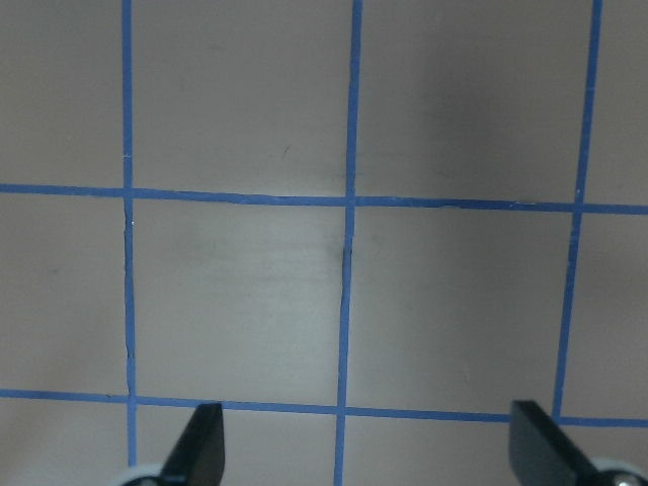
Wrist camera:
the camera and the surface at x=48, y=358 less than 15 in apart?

no

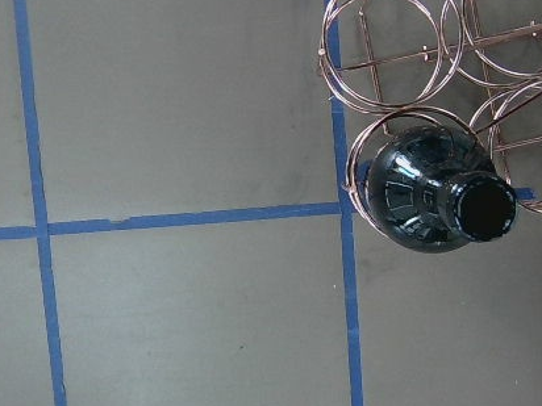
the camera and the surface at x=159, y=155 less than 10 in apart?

no

